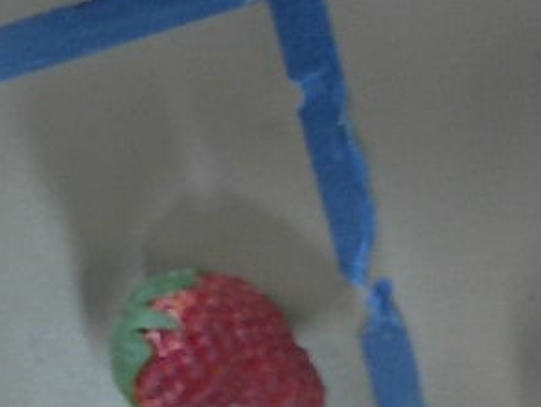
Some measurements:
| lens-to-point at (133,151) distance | 7in |
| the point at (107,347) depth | 7in |
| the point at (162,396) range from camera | 6in |
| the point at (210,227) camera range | 7in |
